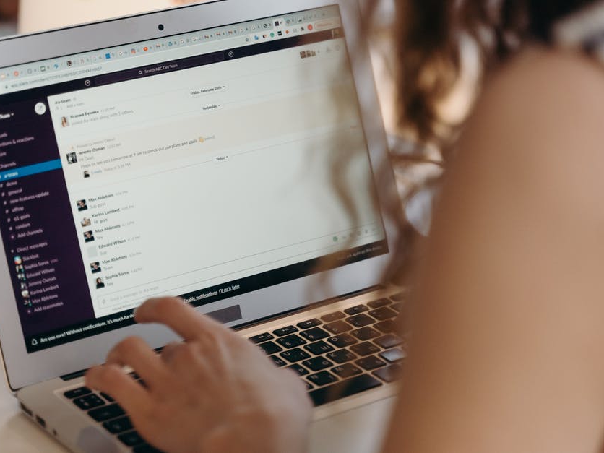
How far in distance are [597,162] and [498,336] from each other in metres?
0.09

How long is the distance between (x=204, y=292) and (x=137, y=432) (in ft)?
0.55

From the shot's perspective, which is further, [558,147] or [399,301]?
[399,301]

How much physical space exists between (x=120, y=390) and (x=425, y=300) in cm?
27

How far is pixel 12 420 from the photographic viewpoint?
60 cm

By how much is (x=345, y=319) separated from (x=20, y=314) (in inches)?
11.2

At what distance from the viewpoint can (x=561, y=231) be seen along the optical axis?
13.9 inches

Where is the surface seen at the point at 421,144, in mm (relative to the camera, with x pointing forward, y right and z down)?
(528, 82, -56)

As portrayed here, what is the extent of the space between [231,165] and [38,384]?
25 centimetres

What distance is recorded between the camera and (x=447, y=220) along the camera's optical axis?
37cm

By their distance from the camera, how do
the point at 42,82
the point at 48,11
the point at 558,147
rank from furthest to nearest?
the point at 48,11 → the point at 42,82 → the point at 558,147

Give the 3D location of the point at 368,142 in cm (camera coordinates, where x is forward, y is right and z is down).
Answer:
(76, 7, -8)

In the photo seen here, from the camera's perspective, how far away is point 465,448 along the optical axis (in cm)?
38

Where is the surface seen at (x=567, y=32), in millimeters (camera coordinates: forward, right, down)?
(368, 126, -92)

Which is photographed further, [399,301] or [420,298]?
[399,301]

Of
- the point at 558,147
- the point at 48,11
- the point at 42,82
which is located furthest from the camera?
the point at 48,11

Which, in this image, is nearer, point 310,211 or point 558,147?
point 558,147

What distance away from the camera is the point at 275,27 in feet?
2.38

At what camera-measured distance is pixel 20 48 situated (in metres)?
0.64

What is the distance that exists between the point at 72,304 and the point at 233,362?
178mm

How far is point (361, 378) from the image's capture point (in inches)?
24.2

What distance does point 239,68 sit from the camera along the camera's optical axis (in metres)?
0.71

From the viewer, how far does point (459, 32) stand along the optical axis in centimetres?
45
